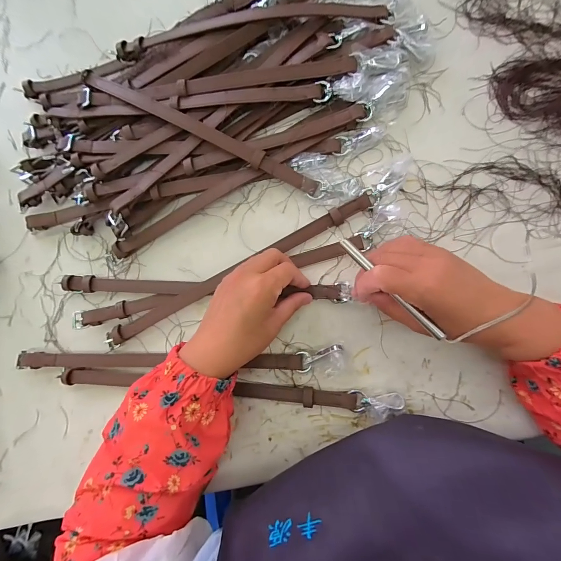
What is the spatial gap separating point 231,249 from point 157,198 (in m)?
0.10

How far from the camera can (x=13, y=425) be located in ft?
1.18

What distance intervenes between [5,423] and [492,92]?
2.210ft

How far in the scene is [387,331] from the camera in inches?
12.50

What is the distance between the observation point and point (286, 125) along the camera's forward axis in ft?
1.17

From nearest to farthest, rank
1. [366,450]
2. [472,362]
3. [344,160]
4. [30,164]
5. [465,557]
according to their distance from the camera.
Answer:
[465,557]
[366,450]
[472,362]
[344,160]
[30,164]

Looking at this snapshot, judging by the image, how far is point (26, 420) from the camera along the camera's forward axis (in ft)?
1.18

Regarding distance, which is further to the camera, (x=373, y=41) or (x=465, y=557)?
(x=373, y=41)

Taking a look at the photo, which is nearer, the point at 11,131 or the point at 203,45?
the point at 203,45

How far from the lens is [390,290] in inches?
9.76

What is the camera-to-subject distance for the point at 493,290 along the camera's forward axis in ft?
0.85

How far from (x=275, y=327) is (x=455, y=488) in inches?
7.32

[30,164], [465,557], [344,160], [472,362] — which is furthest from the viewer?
[30,164]

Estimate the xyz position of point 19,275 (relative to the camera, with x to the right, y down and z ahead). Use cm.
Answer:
(-33.5, -0.6, 38.4)

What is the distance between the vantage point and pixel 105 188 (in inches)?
13.64

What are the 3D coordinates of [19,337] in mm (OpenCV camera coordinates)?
(-328, 71, 377)

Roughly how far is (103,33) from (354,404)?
56.3 centimetres

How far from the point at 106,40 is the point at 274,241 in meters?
0.36

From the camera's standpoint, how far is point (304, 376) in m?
0.32

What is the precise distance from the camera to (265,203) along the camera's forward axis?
0.35 m

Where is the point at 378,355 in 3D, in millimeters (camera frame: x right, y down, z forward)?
(104, 79, 317)

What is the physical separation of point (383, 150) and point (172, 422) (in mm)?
342
